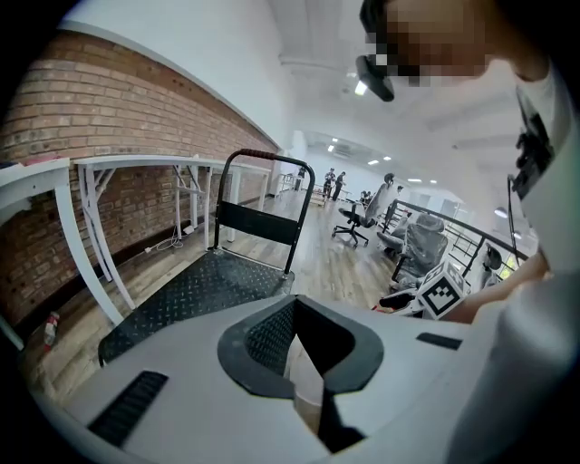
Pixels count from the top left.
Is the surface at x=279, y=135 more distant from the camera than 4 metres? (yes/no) no
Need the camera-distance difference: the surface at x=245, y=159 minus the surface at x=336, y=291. From the camera, the surface at x=245, y=159 is more distant than the surface at x=336, y=291 by 1.01 metres.
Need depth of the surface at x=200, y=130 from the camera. In camera coordinates, the surface at x=200, y=130 has a depth of 1.01 metres.
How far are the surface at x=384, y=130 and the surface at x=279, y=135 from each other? From the surface at x=384, y=130 to the surface at x=279, y=135 it is 2.73 metres.
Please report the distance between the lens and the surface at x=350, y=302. The z-distance from the camera to the surface at x=350, y=302 is 0.94 metres.
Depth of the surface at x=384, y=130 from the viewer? The depth of the surface at x=384, y=130 is 2.69 metres.
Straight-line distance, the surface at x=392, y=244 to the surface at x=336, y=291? As the crow flies, the surface at x=392, y=244 to the surface at x=336, y=291 is 1.36 metres.
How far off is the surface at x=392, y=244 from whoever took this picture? The z-distance from the camera to the surface at x=392, y=244 is 1.75 metres.
